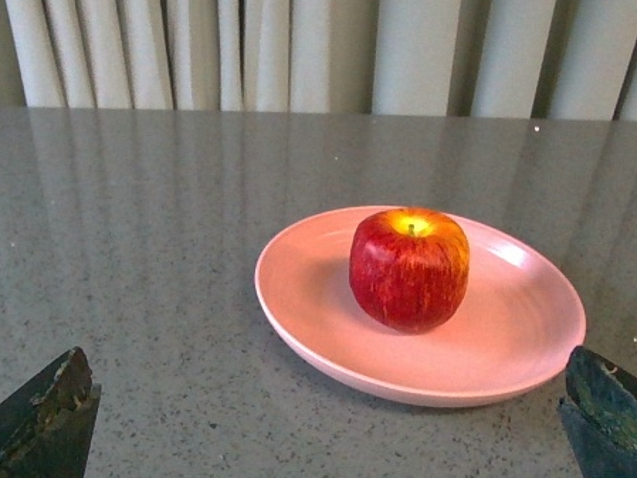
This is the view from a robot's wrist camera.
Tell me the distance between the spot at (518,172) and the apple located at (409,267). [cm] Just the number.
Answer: 34.0
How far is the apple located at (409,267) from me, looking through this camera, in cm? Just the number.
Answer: 30.8
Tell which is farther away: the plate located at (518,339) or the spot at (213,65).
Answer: spot at (213,65)
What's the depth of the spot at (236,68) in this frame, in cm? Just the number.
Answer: 69.5
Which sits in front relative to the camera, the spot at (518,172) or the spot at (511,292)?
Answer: spot at (511,292)
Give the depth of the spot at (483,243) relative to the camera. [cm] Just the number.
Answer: 41.7
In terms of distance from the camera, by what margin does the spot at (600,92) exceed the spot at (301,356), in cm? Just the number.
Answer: 41.2
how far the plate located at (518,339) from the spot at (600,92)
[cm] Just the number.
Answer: 51.8
